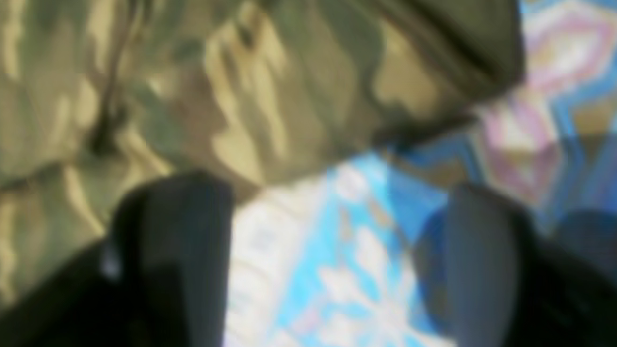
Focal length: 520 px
The distance from the camera to point column 32, row 86 is 250 mm.
The estimated distance from point column 104, row 159 to point column 389, row 321 is 143 mm.
In camera coordinates, point column 430, row 140 has a depth of 184 mm.
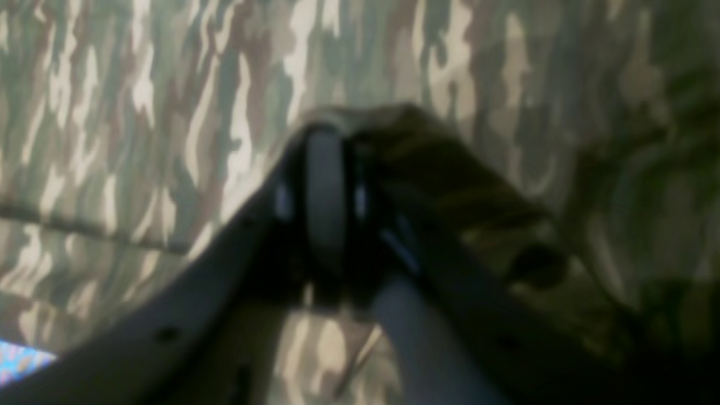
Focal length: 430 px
The distance from the camera to point column 169, row 352 is 55 mm.
The estimated distance from point column 169, row 352 to point column 658, row 33 is 245 mm.
In camera coordinates, point column 658, row 33 has a depth of 206 mm.
